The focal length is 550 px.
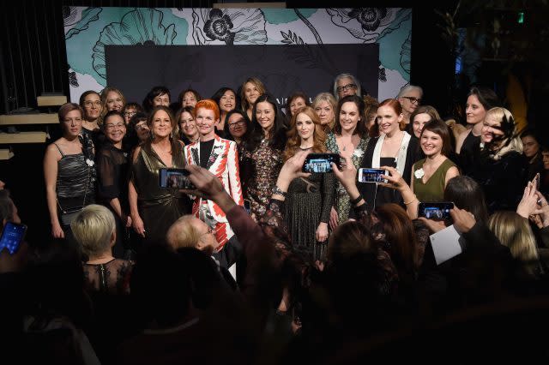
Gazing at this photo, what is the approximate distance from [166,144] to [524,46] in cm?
314

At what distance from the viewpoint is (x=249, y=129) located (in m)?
4.46

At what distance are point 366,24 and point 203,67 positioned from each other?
1808 mm

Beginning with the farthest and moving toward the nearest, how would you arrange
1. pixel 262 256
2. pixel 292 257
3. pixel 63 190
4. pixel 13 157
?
pixel 13 157 → pixel 63 190 → pixel 292 257 → pixel 262 256

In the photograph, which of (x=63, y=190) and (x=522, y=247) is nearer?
(x=522, y=247)

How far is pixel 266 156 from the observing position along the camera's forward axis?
161 inches

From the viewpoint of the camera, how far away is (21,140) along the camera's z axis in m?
5.08

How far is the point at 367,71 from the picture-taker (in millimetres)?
5977

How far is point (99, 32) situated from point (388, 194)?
3.55 meters

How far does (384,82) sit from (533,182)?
3438 millimetres

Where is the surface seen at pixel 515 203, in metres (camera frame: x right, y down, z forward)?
(1.51, 0.13, 3.46)

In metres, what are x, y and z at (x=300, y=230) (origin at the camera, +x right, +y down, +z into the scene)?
(0.18, 0.34, 3.89)

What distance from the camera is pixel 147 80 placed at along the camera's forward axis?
19.0 feet

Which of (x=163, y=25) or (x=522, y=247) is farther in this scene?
(x=163, y=25)

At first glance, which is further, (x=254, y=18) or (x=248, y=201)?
(x=254, y=18)

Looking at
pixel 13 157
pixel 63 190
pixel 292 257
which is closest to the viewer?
pixel 292 257

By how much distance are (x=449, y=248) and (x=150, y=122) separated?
2557 mm

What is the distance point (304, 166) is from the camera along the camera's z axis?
2.92 meters

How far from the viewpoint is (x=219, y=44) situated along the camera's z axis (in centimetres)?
582

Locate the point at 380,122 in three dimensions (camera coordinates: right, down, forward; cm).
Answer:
(76, -42, 392)

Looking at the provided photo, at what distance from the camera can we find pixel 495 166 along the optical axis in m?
3.50

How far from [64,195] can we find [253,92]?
2.02 meters

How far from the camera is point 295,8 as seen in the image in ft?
19.1
